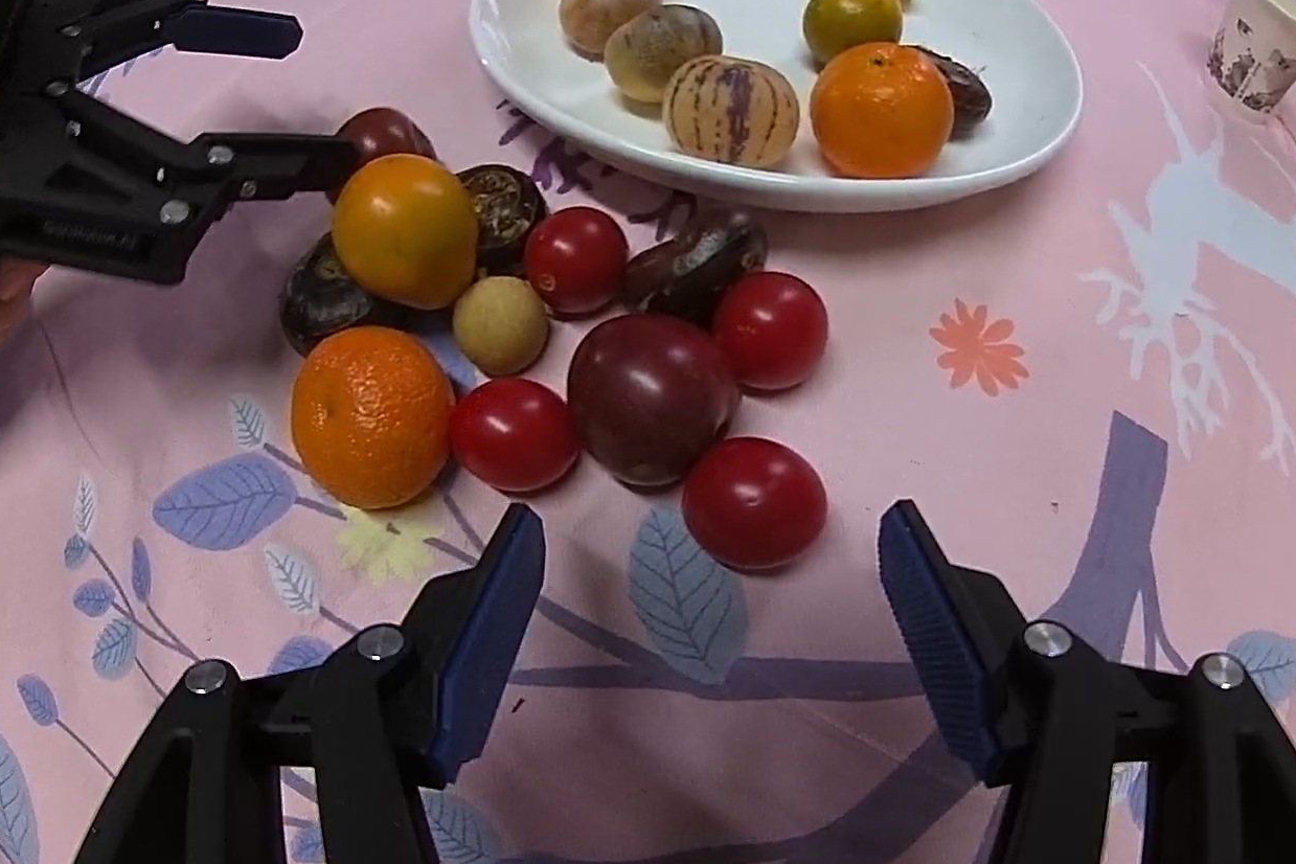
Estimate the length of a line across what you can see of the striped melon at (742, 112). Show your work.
Physical size ≈ 4.1 cm
Endpoints: (665, 97), (798, 124)
Apparent size = √((798 - 665)² + (124 - 97)²) = 136 px
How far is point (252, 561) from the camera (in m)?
0.14
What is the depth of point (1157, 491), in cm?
16.1
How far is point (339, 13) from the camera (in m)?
0.27
